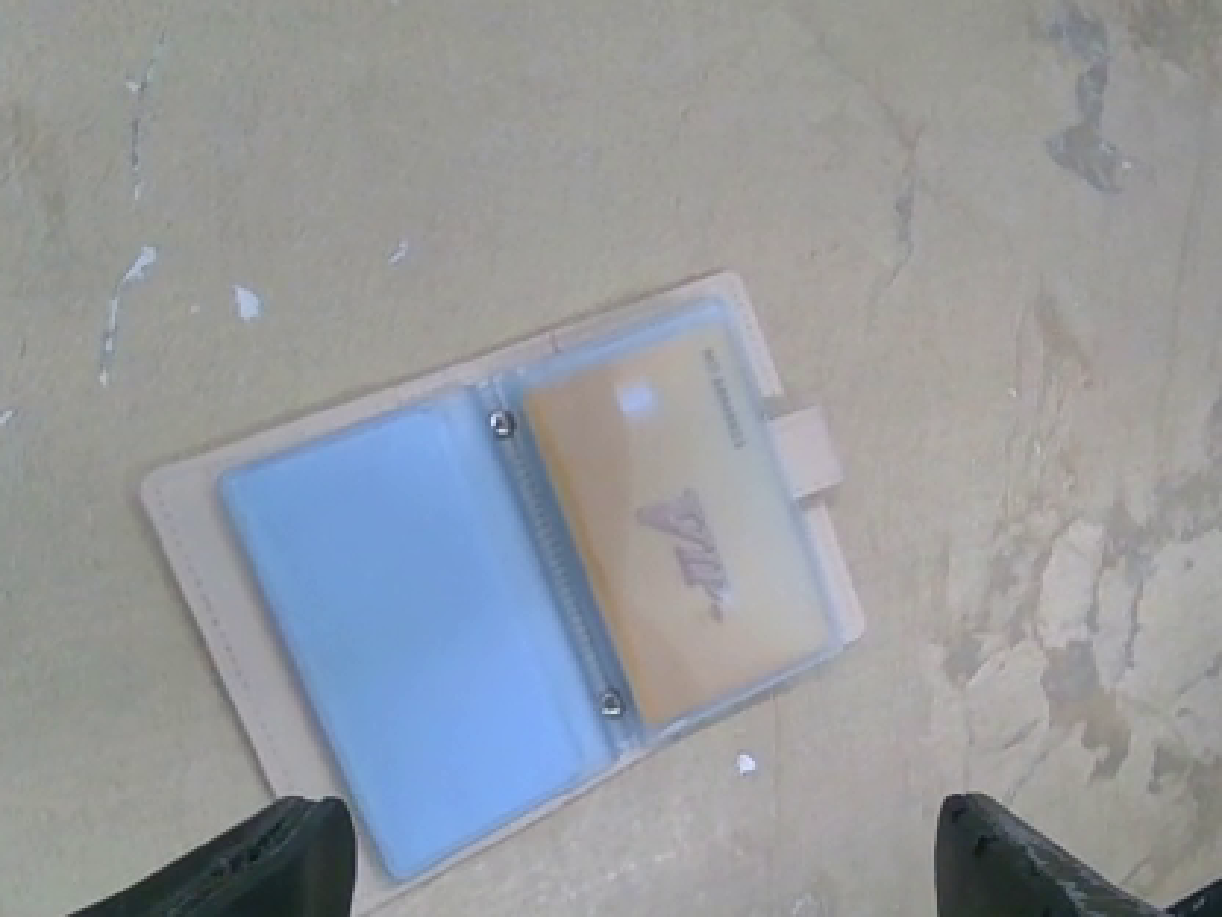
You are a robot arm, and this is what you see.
Input: bigger irl: the gold credit card @ (x=647, y=424) or the card holder @ (x=509, y=562)?
Output: The card holder
Input: The gold credit card @ (x=647, y=424) doesn't move. Which direction in the frame, up or down, does the card holder @ (x=509, y=562) have to travel to reach it?
Output: Up
